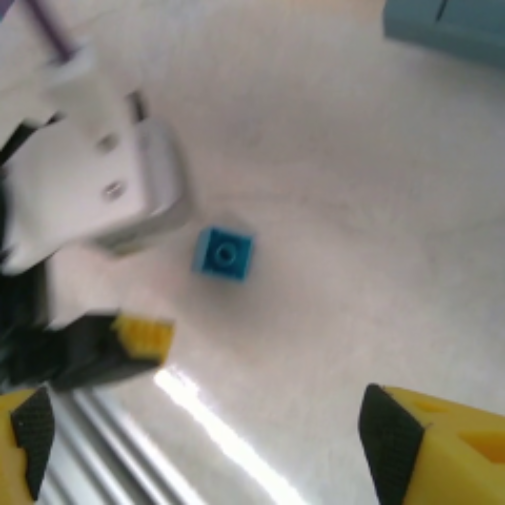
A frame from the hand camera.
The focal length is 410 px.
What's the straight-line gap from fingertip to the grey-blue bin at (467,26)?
Distance is 24.0cm.
